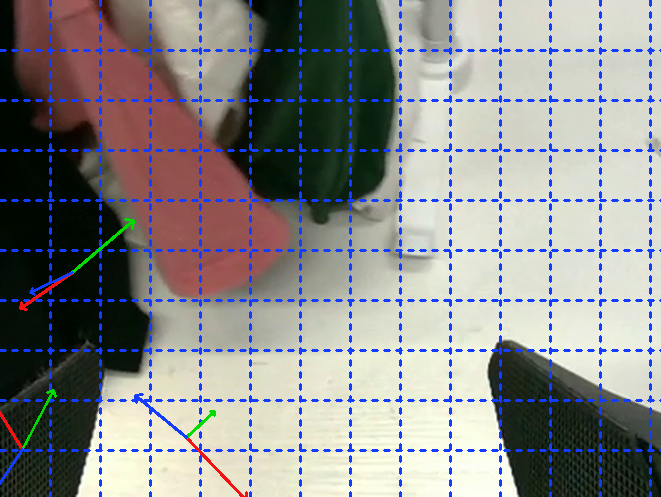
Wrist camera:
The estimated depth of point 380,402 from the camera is 44.2 centimeters.
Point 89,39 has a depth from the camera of 25.6 centimeters.
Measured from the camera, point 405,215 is 48.4 centimeters away.
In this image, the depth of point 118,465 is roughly 43.4 centimeters.
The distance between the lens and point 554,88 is 54.8 centimeters.
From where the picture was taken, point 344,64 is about 30.3 centimeters away.
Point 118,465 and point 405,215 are 26.5 centimeters apart.
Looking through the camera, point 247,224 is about 35.0 centimeters away.
